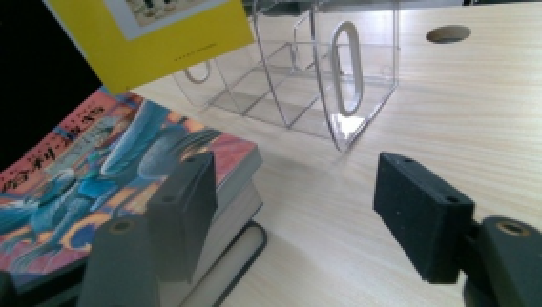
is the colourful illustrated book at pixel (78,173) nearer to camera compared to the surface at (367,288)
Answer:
Nope
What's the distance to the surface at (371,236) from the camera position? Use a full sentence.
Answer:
In camera coordinates, the surface at (371,236) has a depth of 20.7 cm.
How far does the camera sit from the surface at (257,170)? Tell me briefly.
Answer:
The camera depth at the surface at (257,170) is 29.0 cm.
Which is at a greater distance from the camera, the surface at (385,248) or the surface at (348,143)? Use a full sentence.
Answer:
Between the surface at (385,248) and the surface at (348,143), the object deeper in the scene is the surface at (348,143).
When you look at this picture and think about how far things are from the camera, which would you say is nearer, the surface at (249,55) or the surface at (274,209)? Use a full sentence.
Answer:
Looking at the surface at (249,55) and the surface at (274,209), the camera sits closer to the surface at (274,209).
